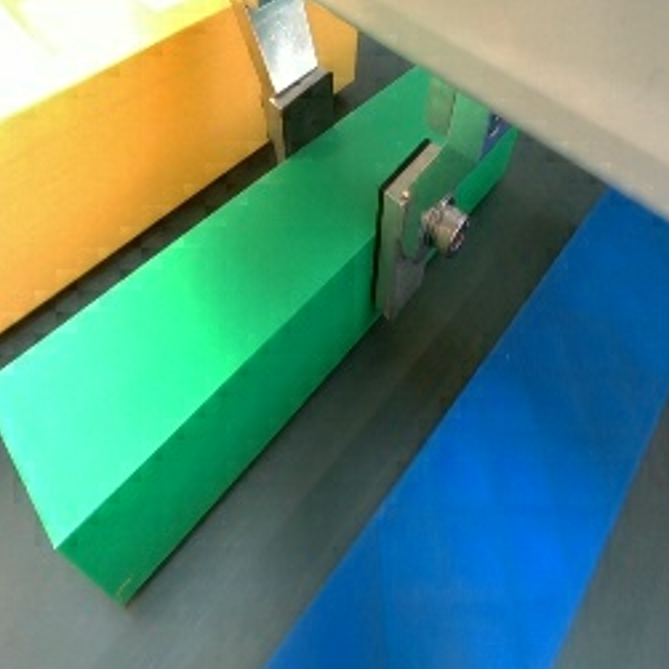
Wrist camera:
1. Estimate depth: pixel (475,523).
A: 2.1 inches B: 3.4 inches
B
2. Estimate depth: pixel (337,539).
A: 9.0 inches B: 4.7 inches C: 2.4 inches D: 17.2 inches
B
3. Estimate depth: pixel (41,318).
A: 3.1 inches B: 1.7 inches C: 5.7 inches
C
